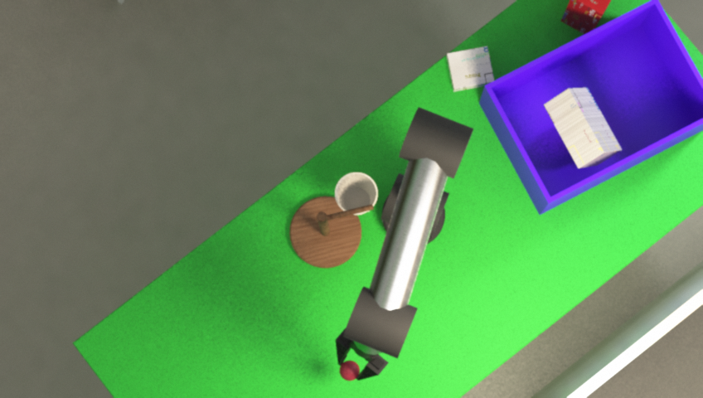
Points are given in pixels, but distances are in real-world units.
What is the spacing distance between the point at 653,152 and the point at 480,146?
0.349m

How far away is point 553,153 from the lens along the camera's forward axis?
10.623ft

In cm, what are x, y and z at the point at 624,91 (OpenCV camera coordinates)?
(55.8, -21.9, 325.4)

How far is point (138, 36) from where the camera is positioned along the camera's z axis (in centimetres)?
393.3

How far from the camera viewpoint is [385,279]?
2809 millimetres

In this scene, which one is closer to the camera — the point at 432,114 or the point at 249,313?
the point at 432,114

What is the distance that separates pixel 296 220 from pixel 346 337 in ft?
1.089

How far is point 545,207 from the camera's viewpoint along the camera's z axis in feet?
10.223

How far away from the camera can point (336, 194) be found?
304.8 centimetres

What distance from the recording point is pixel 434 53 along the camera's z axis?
3917 millimetres

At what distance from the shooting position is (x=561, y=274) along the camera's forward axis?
3.206 meters

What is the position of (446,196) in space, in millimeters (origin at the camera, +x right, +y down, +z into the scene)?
(182, -6, 3050)

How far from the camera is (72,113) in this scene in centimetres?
390.8

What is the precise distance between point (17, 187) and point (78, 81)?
0.982ft

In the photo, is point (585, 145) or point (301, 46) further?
point (301, 46)

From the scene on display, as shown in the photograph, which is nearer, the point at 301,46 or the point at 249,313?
the point at 249,313

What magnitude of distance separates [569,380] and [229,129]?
109.7 cm
